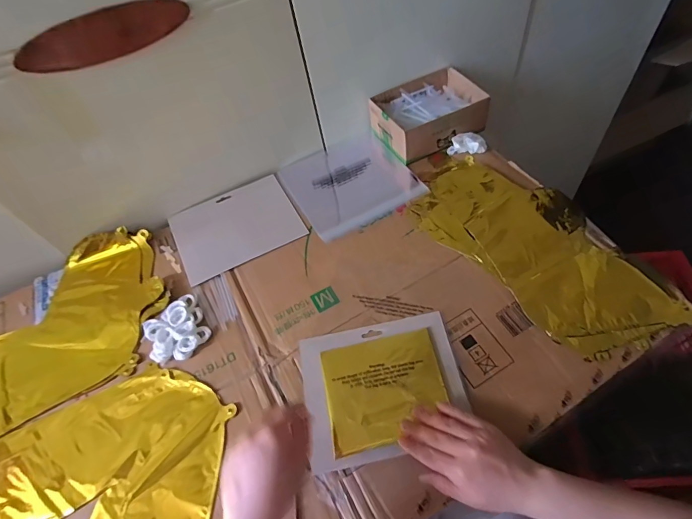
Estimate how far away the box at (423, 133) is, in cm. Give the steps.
Opposite edges: (377, 137), (482, 89)
Actual size: about 21.3 cm
Apparent size = sqrt((482 - 377)^2 + (137 - 89)^2) = 115 px
Focal length: about 390 px
Distance from the camera = focal length * actual size / apparent size = 390 * 21.3 / 115 = 72.2 cm
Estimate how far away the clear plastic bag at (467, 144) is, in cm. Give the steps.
Opposite edges: (446, 149), (487, 146)
Actual size: about 7.5 cm
Apparent size = sqrt((487 - 446)^2 + (149 - 146)^2) = 41 px
Distance from the camera = focal length * actual size / apparent size = 390 * 7.5 / 41 = 71.3 cm
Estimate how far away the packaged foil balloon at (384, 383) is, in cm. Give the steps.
Opposite edges: (306, 408), (460, 375)
Actual size: about 19.6 cm
Apparent size = sqrt((460 - 306)^2 + (408 - 375)^2) = 157 px
Distance from the camera = focal length * actual size / apparent size = 390 * 19.6 / 157 = 48.7 cm
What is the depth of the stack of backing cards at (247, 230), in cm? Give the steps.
Opposite edges: (179, 254), (292, 202)
Actual size: about 20.5 cm
Apparent size = sqrt((292 - 179)^2 + (254 - 202)^2) = 124 px
Distance from the camera = focal length * actual size / apparent size = 390 * 20.5 / 124 = 64.5 cm
